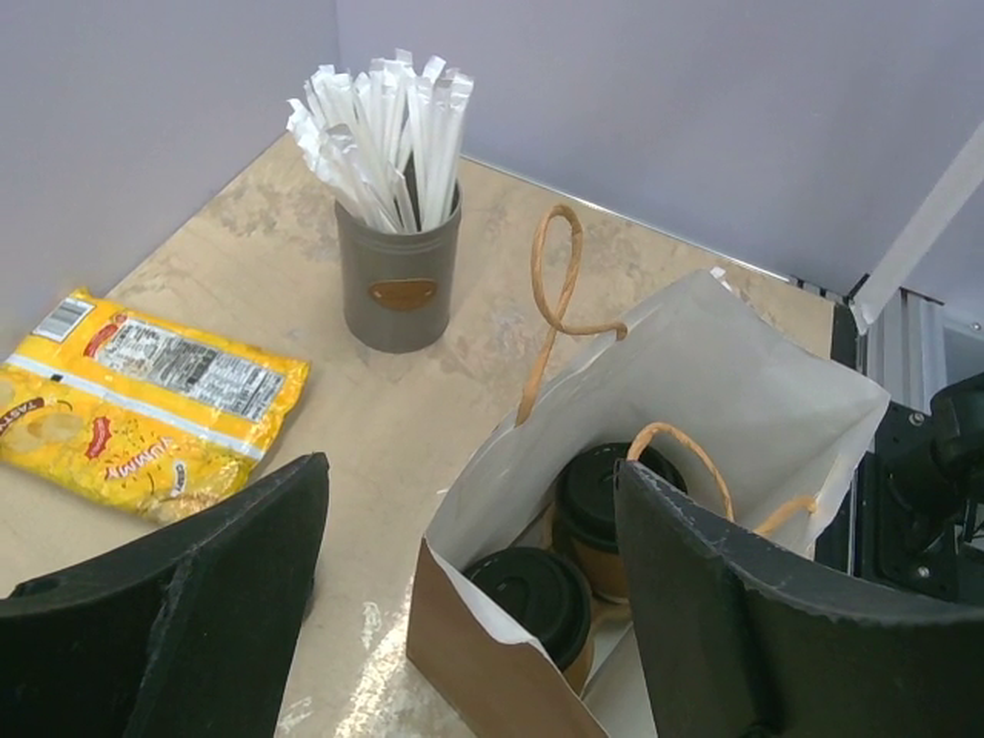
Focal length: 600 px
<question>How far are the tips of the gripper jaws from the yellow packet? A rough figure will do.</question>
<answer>432 mm.</answer>
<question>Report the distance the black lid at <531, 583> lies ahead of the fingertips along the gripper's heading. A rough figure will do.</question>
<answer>65 mm.</answer>
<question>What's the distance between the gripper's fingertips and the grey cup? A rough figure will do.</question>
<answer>372 mm.</answer>
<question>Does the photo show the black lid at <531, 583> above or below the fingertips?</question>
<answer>Below.</answer>
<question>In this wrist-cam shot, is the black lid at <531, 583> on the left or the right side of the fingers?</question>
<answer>Right.</answer>
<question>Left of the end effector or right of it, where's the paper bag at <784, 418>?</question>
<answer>Right.</answer>
